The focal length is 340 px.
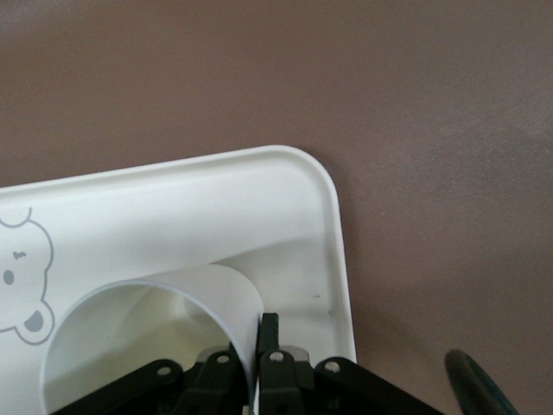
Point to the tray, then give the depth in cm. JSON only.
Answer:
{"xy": [217, 208], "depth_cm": 19.2}

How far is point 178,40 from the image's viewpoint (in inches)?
7.86

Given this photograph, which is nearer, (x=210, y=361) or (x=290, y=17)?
(x=210, y=361)

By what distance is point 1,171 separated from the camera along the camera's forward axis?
0.22 metres

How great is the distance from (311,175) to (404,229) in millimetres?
58

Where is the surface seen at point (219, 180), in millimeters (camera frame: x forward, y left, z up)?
(191, 34, 16)

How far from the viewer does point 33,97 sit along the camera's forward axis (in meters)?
0.22

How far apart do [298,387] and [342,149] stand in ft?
0.41

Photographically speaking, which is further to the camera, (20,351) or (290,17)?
(20,351)

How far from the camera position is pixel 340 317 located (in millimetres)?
180

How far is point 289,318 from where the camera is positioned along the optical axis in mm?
186

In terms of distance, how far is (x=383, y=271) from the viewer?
181mm

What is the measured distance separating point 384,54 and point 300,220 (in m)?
0.10

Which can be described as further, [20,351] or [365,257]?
[20,351]

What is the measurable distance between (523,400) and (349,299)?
9.9 centimetres

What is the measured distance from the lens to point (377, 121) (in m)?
0.18

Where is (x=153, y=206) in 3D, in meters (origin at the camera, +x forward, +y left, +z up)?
(0.200, 0.075, 0.002)

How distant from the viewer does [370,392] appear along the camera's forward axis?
9.7 centimetres
